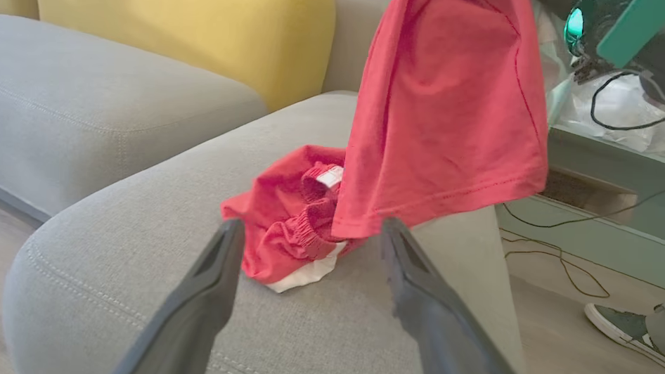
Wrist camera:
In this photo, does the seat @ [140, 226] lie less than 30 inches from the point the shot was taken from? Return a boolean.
true
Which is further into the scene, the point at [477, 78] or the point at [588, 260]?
point at [588, 260]
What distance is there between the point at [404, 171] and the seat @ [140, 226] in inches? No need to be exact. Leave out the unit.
11
